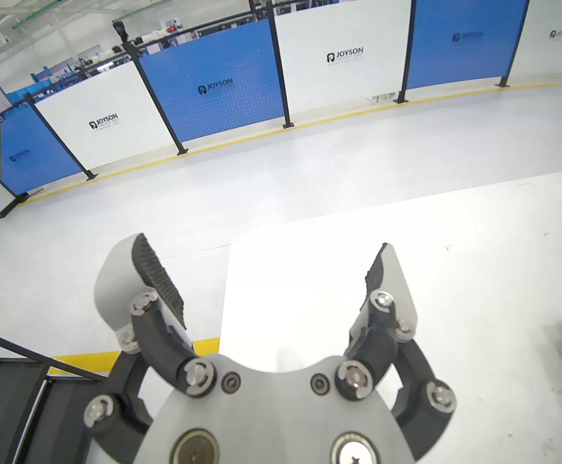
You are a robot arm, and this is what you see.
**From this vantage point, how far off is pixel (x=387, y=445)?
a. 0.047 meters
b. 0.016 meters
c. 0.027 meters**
a

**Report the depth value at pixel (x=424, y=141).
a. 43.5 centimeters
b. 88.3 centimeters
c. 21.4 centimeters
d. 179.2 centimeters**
d

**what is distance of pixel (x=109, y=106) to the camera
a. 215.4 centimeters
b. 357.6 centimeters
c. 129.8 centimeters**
a

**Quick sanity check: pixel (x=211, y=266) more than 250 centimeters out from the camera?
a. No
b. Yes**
a

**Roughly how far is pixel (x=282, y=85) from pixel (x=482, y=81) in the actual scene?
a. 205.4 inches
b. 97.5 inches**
b

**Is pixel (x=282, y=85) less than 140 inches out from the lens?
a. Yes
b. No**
a

